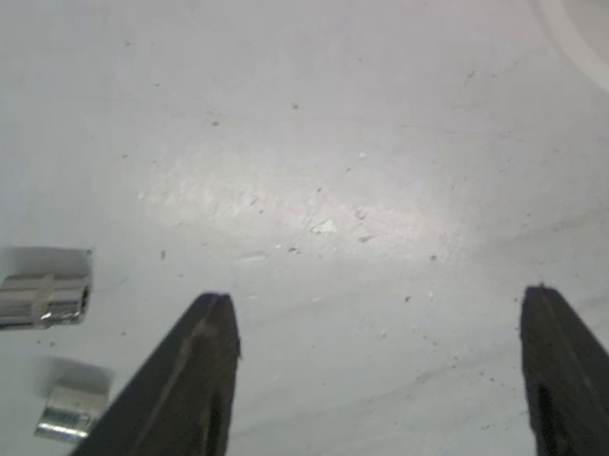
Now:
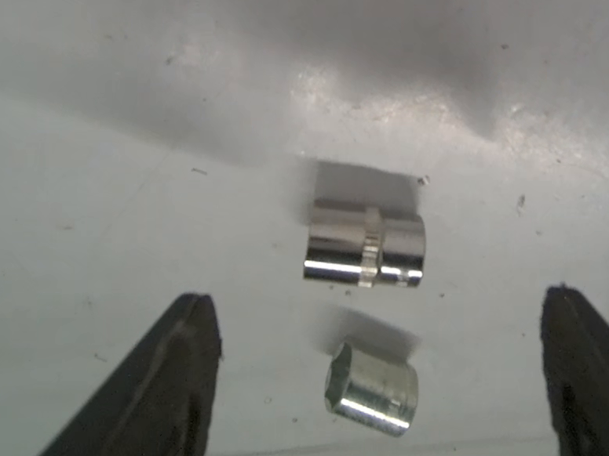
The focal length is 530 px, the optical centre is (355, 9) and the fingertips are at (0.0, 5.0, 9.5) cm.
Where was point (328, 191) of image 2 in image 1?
[21, 269]
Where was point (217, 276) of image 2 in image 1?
out of view
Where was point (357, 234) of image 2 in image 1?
[32, 294]
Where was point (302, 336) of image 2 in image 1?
[23, 387]
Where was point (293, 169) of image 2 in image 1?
out of view
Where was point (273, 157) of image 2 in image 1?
out of view
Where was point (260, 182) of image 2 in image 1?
out of view
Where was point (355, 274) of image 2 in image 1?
[29, 322]
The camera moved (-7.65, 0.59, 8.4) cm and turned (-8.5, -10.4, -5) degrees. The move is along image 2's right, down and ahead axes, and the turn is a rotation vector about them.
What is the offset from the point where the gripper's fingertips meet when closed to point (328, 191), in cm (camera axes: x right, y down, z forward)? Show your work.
Match in image 1: (21, 269)
Lens distortion: small
Without the rotation = (21, 269) rotated by (8.5, 10.4, 5) degrees = (141, 138)
Shift in x = 141 − 328 = -187 px
Pixels from centre = 141 − 355 = -214 px
Depth = (focal length × move right − pixels from centre × move ahead) / shift = (530 × (-7.65) − (-214) × 8.4) / (-187) = (-4054.5 − (-1797.6)) / (-187) = -2256.9 / (-187) = 12.1 cm
Right of the camera ≈ -0.6 cm
Down from the camera ≈ 3.9 cm
Offset = (right, down, depth) − fingertips = (-0.6, 3.9, 12.1) − (0.0, 5.0, 9.5) = (-0.6, -1.1, 2.6) cm
Between the fingers? no
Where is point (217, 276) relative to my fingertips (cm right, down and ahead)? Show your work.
Match in image 1: out of view, so can't triangulate
Estimated depth ≈ 13.2 cm
Right of the camera ≈ -3.4 cm
Down from the camera ≈ 6.3 cm
Offset = (right, down, depth) − fingertips = (-3.4, 6.3, 13.2) − (0.0, 5.0, 9.5) = (-3.4, 1.3, 3.7) cm
Between the fingers? no
